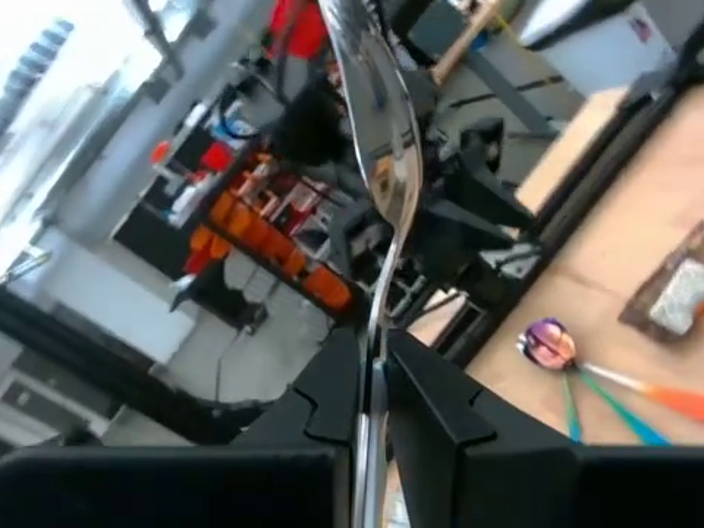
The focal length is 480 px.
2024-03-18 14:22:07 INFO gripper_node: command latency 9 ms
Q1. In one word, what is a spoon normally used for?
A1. Eating

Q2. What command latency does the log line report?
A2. 9 ms

Q3. Judging by depth only, is the metal spoon at column 382, row 163 nearer to the viewer than the spot at column 310, row 219? (yes/no)
A3. yes

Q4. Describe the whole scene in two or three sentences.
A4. A black gripper holds a shiny metal utensil upright in the middle of the view, with a light wooden table on the right holding a few colourful items. The background is a tilted view of a cluttered workspace with orange bins on a shelf, black equipment and bright light at the upper left.

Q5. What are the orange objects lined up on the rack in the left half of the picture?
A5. Storage bins

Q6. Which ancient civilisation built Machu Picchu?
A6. The Inca

